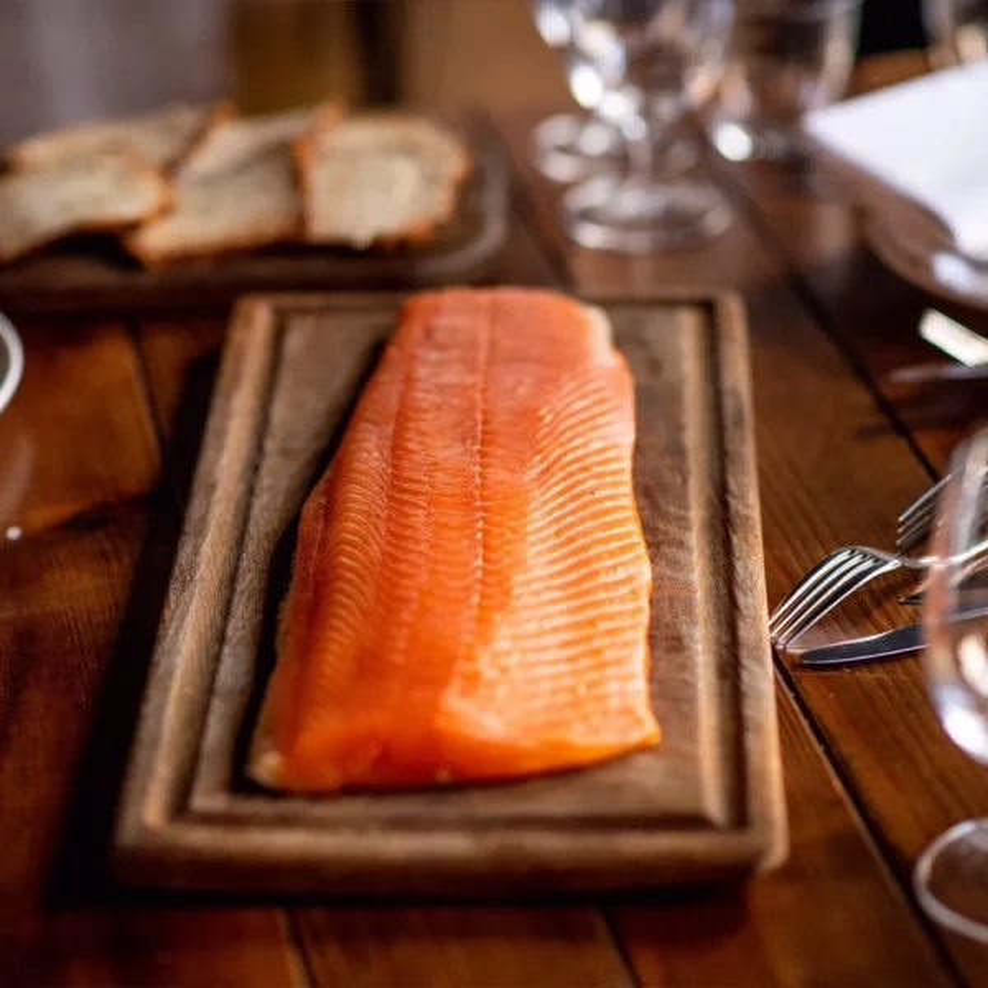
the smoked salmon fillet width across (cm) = 16.1
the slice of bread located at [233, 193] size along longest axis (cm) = 15.2
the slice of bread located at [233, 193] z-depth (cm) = 126.6
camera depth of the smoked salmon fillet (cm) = 92.9
